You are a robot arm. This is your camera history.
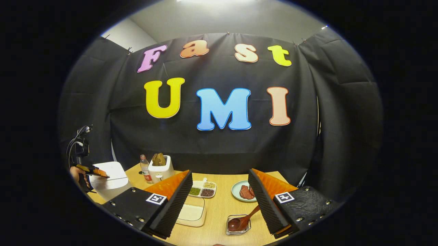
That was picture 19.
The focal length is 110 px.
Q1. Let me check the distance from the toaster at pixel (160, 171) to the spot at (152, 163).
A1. 8.7 centimeters

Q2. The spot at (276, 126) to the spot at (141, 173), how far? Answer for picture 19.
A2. 103.9 centimeters

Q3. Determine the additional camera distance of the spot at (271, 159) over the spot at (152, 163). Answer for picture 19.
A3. 20.4 centimeters

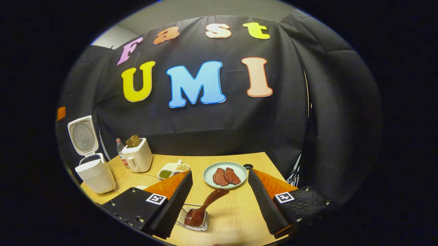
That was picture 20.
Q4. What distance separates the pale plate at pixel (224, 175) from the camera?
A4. 43.4 centimeters

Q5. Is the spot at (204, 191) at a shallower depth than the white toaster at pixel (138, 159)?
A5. yes

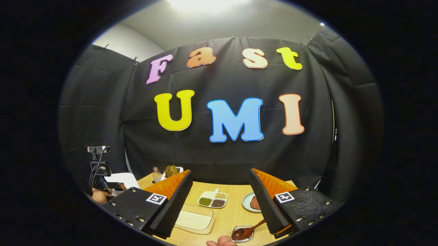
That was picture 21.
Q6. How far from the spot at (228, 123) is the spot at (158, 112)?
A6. 53.3 centimeters

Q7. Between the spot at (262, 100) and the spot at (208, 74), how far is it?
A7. 41.7 centimeters

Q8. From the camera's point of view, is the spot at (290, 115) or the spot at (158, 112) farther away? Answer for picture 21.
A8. the spot at (158, 112)

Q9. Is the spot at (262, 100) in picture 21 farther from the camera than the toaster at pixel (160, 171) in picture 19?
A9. yes

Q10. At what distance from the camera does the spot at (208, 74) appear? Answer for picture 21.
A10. 68.2 centimeters

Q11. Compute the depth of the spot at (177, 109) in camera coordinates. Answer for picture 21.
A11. 72.1 centimeters

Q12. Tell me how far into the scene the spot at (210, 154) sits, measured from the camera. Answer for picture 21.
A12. 69.0 centimeters

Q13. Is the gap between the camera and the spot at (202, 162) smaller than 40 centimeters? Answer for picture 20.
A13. no

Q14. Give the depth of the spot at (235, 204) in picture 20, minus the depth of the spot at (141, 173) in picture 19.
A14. -28.5 centimeters

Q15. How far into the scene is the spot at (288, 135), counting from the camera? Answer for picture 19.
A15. 67.5 centimeters

